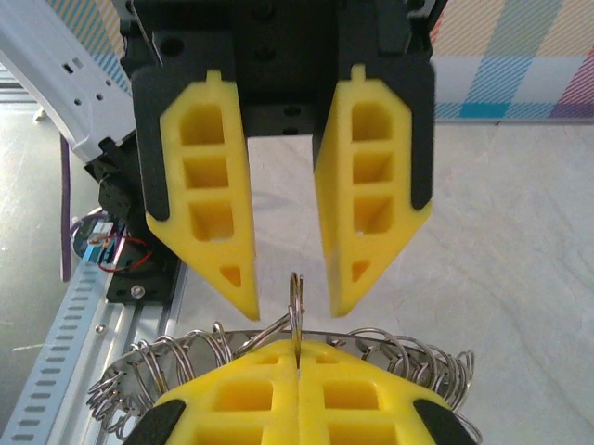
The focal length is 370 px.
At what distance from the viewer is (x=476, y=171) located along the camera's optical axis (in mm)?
526

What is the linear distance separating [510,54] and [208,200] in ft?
2.273

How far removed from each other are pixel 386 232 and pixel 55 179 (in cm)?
55.2

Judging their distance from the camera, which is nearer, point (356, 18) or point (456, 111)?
point (356, 18)

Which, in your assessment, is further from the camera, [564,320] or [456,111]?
[456,111]

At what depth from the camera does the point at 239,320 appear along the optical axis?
377 millimetres

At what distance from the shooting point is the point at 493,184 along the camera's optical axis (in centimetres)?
50.9

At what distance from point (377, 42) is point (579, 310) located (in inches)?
16.95

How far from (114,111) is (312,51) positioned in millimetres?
272

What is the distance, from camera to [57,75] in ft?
0.948

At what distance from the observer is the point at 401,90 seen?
94 millimetres

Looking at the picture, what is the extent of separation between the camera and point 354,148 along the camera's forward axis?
9.4cm

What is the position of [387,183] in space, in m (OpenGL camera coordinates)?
(0.025, 0.011, -0.097)

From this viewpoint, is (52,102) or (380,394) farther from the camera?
(52,102)

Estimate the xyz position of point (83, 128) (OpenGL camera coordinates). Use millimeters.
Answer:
(-176, 81, -305)

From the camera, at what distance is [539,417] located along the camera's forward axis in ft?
1.047

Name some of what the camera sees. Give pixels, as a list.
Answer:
- small split ring (295, 293)

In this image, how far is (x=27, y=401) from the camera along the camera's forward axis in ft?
1.068
